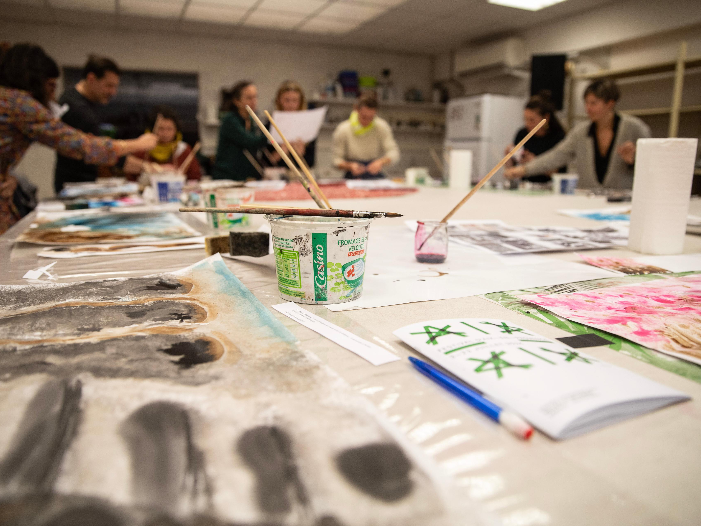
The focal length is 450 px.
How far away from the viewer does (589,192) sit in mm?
2397

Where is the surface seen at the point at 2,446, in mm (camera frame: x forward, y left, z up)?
(313, 239, -126)

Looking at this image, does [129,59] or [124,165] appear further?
[129,59]

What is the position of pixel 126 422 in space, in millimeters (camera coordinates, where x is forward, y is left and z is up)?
(346, 170, -121)

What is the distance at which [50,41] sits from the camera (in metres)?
5.07

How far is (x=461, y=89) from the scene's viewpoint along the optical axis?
676cm

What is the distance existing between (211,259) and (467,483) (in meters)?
0.63

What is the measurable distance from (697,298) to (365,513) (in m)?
0.63

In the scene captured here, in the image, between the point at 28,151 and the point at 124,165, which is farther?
the point at 28,151

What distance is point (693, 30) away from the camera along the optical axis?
416cm

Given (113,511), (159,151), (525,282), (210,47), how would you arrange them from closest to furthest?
(113,511), (525,282), (159,151), (210,47)

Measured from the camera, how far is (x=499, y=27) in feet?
17.9

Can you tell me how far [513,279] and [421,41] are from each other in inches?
240

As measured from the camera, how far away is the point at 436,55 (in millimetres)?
6914

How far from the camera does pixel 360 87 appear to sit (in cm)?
642

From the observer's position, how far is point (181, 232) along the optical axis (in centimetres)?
122

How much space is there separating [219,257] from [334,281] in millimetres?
274

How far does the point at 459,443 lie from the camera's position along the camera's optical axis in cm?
33

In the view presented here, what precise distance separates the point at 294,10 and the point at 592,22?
3.17 meters

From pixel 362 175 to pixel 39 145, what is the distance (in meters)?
4.53

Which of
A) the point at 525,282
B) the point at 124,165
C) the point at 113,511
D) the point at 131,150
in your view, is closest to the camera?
the point at 113,511

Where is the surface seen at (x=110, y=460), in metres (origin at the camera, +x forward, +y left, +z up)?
(0.30, 0.16, -0.13)
